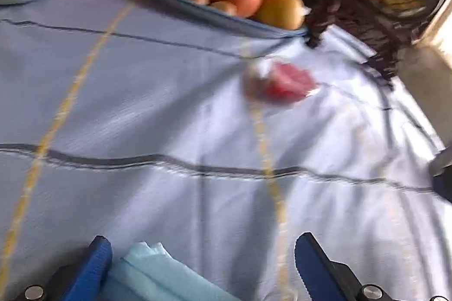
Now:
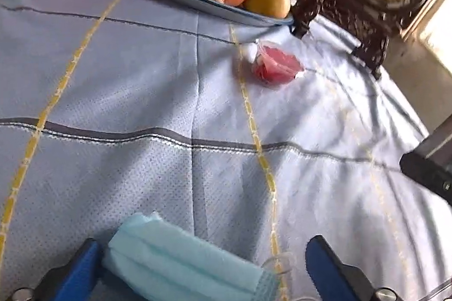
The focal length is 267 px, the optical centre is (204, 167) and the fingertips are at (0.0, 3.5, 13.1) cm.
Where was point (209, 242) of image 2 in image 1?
[213, 276]
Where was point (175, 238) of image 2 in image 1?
[178, 273]
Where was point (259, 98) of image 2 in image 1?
[270, 118]
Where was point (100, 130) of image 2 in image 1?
[103, 157]
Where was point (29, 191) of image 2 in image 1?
[30, 223]
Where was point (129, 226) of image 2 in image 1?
[133, 257]
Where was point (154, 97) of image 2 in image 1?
[160, 119]
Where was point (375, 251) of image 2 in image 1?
[386, 276]
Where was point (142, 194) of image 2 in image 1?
[146, 225]
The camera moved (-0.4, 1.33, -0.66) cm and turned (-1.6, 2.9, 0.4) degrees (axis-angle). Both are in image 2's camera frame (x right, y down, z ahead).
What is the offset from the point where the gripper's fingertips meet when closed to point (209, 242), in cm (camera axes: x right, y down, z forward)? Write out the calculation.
Match in image 1: (213, 276)
Lens distortion: too large to triangulate
Depth ≈ 13.9 cm
Right of the camera = (x − centre x) × depth / focal length = (209 − 204) × 13.9 / 267 = 0.3 cm
Down from the camera = (y − centre y) × depth / focal length = (242 − 167) × 13.9 / 267 = 3.9 cm
From the fingertips = (right, down, depth) − fingertips = (0.3, 3.9, 13.9) − (0.0, 3.5, 13.1) = (0.3, 0.4, 0.8) cm
Between the fingers? maybe
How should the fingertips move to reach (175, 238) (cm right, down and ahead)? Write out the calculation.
Match in image 1: (178, 273)
Lens distortion: too large to triangulate
Depth ≈ 11.1 cm
Right of the camera = (x − centre x) × depth / focal length = (175 − 204) × 11.1 / 267 = -1.2 cm
Down from the camera = (y − centre y) × depth / focal length = (238 − 167) × 11.1 / 267 = 3.0 cm
From the fingertips = (right, down, depth) − fingertips = (-1.2, 3.0, 11.1) − (0.0, 3.5, 13.1) = (-1.2, -0.5, -2.0) cm
Between the fingers? yes
